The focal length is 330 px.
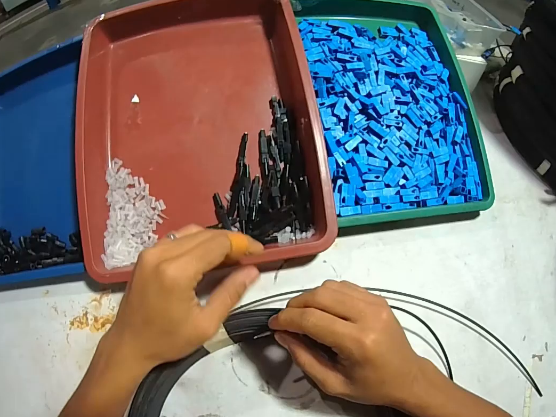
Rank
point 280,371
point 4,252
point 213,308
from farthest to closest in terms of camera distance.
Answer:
point 4,252, point 280,371, point 213,308

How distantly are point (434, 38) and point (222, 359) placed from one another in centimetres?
51.2

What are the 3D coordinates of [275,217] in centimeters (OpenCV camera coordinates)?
(-0.2, 0.9, 35.5)

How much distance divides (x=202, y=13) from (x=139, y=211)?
0.904 ft

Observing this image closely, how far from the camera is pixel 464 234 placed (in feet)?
1.213

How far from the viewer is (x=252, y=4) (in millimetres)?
374

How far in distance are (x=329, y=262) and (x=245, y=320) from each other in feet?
0.393

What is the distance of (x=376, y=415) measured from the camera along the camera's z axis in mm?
264

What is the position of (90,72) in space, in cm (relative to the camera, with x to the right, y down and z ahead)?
(-22.4, -17.6, 33.2)

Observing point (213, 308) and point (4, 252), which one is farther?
point (4, 252)

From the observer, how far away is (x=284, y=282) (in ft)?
1.119

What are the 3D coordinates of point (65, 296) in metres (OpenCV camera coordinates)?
(-0.255, 0.098, 0.325)

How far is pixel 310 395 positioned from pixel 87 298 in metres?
0.271

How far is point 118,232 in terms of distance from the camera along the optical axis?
340 mm

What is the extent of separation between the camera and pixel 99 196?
13.07 inches

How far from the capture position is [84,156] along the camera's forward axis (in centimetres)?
31.4

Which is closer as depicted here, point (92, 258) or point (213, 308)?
point (213, 308)

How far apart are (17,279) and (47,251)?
5.9cm

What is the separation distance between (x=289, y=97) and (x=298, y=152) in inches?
2.82

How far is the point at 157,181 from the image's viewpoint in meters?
0.363

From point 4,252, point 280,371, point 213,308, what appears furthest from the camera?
point 4,252

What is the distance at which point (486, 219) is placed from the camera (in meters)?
0.382
